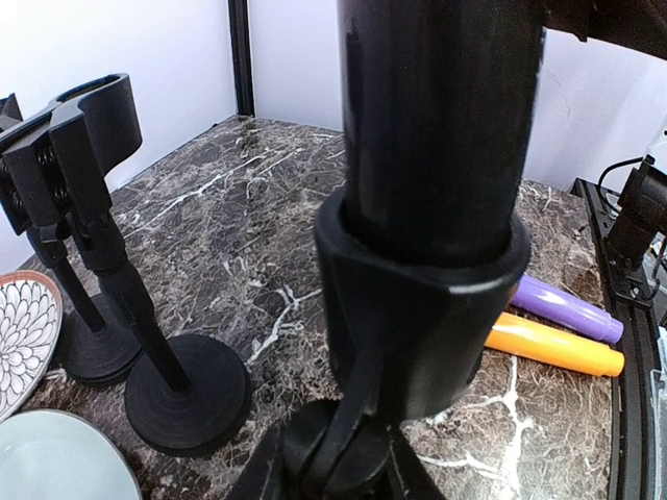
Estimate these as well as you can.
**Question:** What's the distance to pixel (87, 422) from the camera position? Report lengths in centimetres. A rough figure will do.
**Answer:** ~21 centimetres

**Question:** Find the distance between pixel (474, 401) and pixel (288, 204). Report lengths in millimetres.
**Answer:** ~325 millimetres

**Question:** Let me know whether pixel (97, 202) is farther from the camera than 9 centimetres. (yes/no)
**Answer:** yes

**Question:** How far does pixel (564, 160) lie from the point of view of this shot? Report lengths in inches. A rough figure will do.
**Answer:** ~22 inches

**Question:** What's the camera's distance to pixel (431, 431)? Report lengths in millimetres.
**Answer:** ~244 millimetres

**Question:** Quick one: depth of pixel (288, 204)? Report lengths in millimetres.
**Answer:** ~465 millimetres

